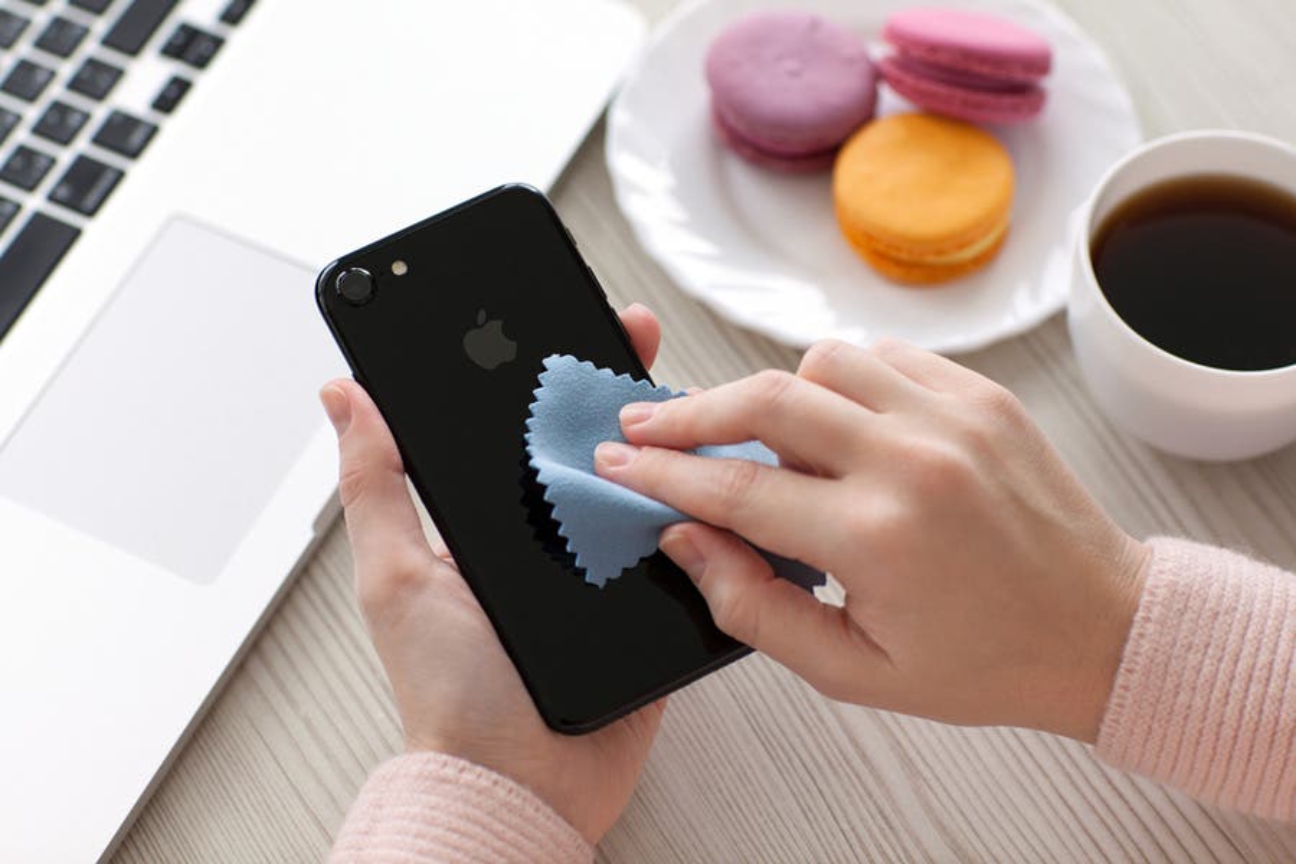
From the purple macaron at (789,88), how far is the black smartphone at (471,454) in mm? Around 165mm, point to point.
i need the depth for the purple macaron at (789,88)
Measure in mm. It's 557mm away.
What is the depth value of the blue microfiber cloth at (598,498) in mm? Maybe 443mm.
Which is closer to the camera if you compare the macaron at (923,196) and the black smartphone at (471,454)? The black smartphone is nearer.
How far from the macaron at (923,196) is the blue microfiber cloth at (598,498) in mm? It's about 159mm.
Please report the distance between the lens and point (743,226). Measure in mm. Approximately 567mm.
What's the depth of point (117,415) in this frame in mm? Roughly 531mm.
